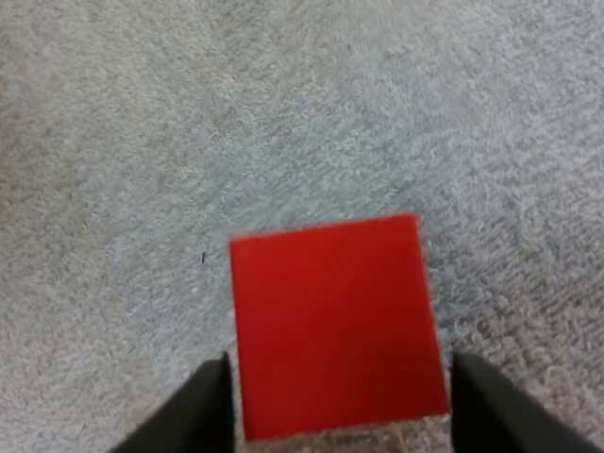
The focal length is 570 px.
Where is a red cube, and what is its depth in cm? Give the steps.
Location: (336, 337)
Endpoints: (321, 227), (347, 425)
Size in the image = sqrt((347 - 321)^2 + (425 - 227)^2) = 200 px
Actual size ≈ 3.7 cm
Distance = focal length * actual size / size in the image = 570 * 3.7 / 200 = 10.5 cm
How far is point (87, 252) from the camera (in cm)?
20.4
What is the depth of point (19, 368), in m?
0.195
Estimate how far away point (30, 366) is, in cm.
19.5
